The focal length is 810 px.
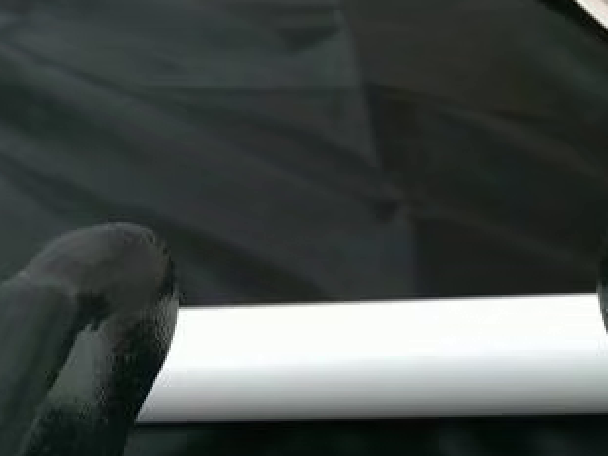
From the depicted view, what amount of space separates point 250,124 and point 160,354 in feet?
0.797

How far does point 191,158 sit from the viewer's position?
298 mm

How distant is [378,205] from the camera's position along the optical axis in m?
0.277

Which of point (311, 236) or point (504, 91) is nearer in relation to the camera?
point (311, 236)

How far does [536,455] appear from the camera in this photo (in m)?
0.178

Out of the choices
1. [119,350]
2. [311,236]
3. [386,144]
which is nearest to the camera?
[119,350]

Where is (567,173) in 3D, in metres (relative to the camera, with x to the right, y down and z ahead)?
(0.106, -0.022, 0.316)

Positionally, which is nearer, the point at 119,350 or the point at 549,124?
the point at 119,350

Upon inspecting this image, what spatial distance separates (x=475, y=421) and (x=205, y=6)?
35.5cm

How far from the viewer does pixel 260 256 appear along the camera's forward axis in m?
0.244

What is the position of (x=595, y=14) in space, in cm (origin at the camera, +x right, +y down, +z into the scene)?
(18.9, -13.8, 50.5)

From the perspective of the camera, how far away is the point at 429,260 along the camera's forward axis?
0.248 m

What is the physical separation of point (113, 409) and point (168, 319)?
0.020 metres

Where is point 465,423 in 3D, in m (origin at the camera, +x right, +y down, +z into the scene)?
(0.037, 0.045, 0.185)

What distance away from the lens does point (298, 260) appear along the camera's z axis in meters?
0.243

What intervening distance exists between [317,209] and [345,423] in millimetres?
102

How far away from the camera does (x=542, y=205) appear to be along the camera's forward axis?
0.289 meters

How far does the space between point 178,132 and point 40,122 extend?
0.179ft

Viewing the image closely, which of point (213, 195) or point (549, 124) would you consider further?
point (549, 124)

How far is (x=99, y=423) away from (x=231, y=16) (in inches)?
16.36

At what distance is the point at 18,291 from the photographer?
0.074 meters

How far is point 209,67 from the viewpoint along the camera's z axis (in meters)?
0.386

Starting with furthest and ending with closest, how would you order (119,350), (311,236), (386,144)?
(386,144)
(311,236)
(119,350)
